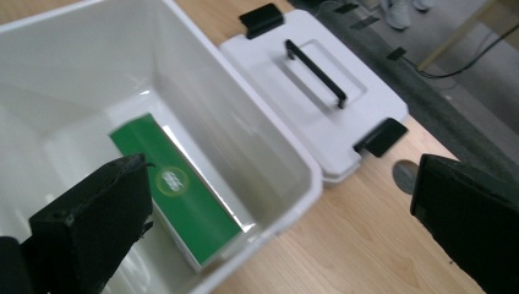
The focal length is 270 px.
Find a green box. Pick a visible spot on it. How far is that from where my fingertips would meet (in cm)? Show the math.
Where the fingertips would meet: at (279, 167), depth ≈ 11.2 cm
Green box: at (205, 227), depth ≈ 13.8 cm
Ahead = object depth − fingertip depth = 13.8 − 11.2 = 2.6 cm
Right of the fingertips ≈ -3.7 cm
Down from the fingertips ≈ 3.3 cm
Straight-line distance = √(ahead² + right² + down²) = √(2.6² + (-3.7)² + 3.3²) = 5.6 cm
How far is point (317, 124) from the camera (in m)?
0.32
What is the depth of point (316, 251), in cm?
28.2
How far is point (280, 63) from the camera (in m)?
0.35
